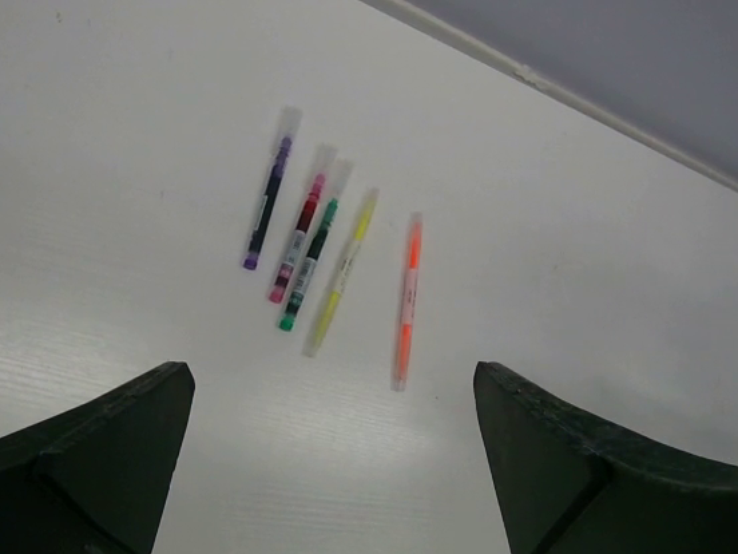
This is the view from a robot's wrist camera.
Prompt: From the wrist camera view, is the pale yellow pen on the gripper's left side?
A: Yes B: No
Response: B: No

